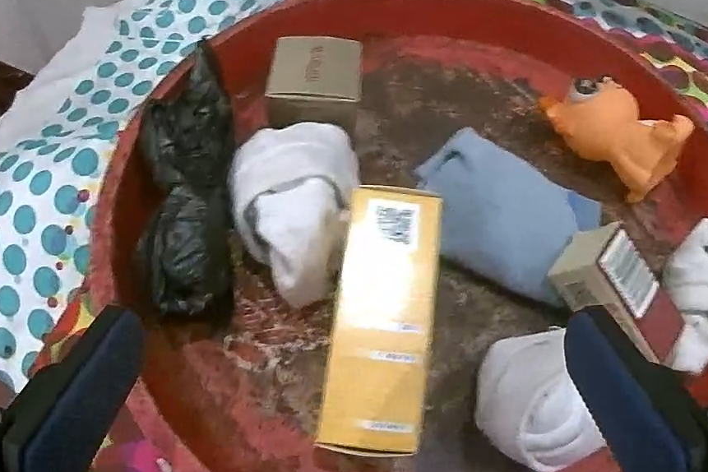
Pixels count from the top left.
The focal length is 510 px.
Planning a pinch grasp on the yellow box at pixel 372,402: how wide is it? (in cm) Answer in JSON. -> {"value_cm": 3.0}
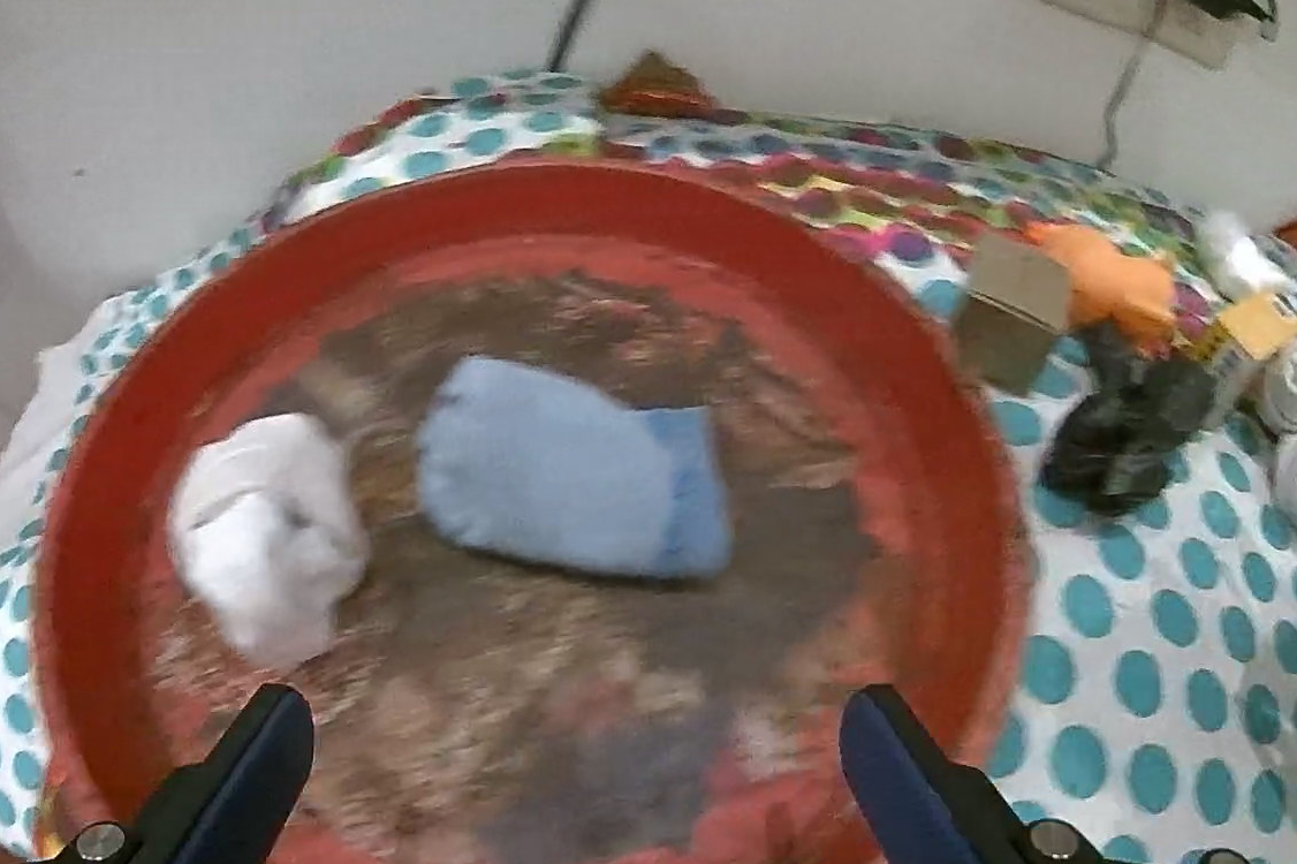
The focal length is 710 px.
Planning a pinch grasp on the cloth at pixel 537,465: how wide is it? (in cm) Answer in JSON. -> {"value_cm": 5.4}
